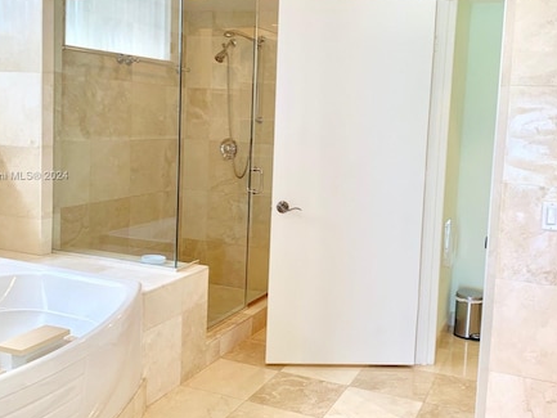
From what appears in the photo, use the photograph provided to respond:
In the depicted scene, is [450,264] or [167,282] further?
[450,264]

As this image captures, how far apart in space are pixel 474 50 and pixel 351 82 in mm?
1217

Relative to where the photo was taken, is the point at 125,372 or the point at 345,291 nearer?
the point at 125,372

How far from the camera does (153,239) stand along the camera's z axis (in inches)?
126

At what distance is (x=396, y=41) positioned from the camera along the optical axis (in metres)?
2.93

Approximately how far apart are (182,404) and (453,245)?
2027 millimetres

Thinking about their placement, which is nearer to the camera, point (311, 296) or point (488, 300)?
point (488, 300)

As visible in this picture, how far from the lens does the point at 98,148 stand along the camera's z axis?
10.9 feet

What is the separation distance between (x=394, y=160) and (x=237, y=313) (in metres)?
1.42

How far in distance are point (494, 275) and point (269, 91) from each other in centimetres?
210

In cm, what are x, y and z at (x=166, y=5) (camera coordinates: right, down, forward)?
(-59, -108, 300)

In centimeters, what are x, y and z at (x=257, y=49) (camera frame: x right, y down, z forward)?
(-13, -103, 363)

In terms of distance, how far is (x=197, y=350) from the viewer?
309 cm

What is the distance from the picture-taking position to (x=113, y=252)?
10.6ft

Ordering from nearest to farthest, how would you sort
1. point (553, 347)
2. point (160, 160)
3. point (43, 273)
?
point (553, 347)
point (43, 273)
point (160, 160)

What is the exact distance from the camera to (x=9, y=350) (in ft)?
6.44

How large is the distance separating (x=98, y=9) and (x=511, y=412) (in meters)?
2.85

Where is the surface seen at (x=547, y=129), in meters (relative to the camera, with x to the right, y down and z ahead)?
(1.03, -0.30, 2.10)

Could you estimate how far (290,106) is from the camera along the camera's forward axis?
9.93ft

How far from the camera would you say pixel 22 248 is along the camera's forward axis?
3235 millimetres

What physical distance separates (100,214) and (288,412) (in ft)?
5.04

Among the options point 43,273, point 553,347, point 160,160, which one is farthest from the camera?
point 160,160

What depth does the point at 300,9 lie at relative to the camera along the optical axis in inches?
116
